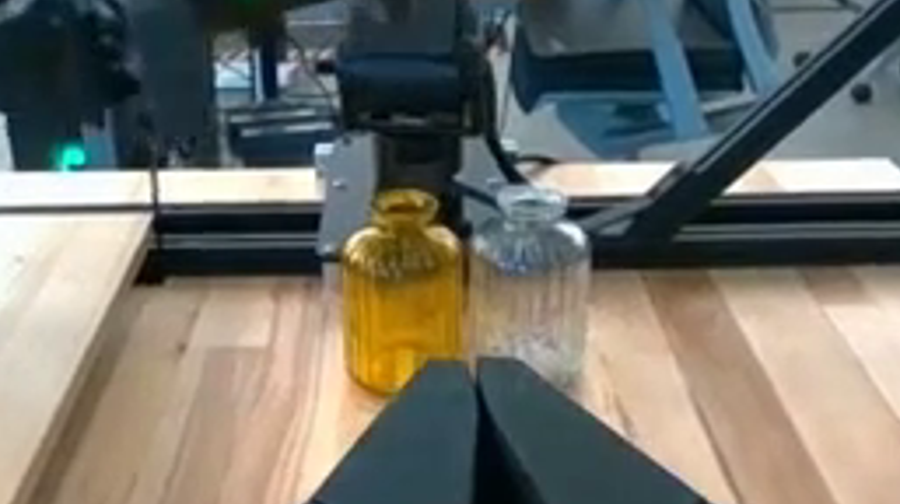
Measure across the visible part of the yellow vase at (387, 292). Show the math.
Real size ≈ 6.0 cm
Edges: (345, 295), (464, 287)
Apparent size = √((464 - 345)² + (295 - 287)²) = 119 px
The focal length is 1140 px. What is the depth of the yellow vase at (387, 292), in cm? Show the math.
Distance from the camera = focal length × real size / apparent size = 1140 × 6.0 / 119 = 57.5 cm
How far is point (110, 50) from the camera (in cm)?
38.8
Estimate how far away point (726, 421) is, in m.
0.552
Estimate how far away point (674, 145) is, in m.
2.005
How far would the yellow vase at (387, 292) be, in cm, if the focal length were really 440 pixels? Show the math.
Distance from the camera = focal length × real size / apparent size = 440 × 6.0 / 119 = 22.2 cm
